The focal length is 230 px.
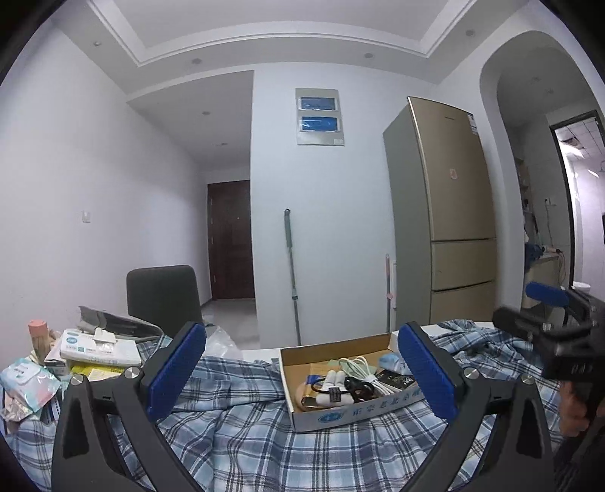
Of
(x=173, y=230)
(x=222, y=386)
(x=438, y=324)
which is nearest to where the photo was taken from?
(x=222, y=386)

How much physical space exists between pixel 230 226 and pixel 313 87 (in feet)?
9.921

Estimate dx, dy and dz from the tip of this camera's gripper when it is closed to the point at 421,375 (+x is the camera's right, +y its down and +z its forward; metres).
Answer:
(0.054, 0.019, -0.045)

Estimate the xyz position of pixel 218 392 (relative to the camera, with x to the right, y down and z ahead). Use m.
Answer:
(-0.121, 0.197, 0.278)

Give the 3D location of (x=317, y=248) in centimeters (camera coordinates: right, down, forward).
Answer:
(9.8, -4.4, 148.0)

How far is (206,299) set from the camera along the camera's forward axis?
12.399 feet

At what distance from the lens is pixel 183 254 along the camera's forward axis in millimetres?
2993

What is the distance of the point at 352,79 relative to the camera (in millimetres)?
1449

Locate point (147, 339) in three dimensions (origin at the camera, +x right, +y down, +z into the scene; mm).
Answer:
(-343, 185, 408)

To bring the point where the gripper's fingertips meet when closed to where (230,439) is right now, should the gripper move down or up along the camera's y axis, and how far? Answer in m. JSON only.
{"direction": "down", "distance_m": 0.186}

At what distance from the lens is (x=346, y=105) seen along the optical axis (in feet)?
4.772

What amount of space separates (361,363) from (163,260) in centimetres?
268.1

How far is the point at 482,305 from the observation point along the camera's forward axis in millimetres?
1041

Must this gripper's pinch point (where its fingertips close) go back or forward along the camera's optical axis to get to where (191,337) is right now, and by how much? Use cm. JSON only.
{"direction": "back", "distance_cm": 3.2}

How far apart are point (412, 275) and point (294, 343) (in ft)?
2.869

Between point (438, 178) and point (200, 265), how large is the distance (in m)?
3.613

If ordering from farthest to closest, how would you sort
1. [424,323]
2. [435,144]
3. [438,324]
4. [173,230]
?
1. [173,230]
2. [424,323]
3. [435,144]
4. [438,324]

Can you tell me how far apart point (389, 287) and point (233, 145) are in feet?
9.873

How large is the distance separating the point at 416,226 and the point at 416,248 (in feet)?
0.393

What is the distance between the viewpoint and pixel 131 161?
1653 mm

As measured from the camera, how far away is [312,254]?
1.479 m

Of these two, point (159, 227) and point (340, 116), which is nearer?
point (340, 116)

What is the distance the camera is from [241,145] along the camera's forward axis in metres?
3.116

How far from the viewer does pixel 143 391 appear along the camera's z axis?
2.32 inches

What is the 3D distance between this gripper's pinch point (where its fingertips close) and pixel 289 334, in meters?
1.435

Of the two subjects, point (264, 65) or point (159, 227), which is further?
point (159, 227)

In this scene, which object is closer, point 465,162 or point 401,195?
point 465,162
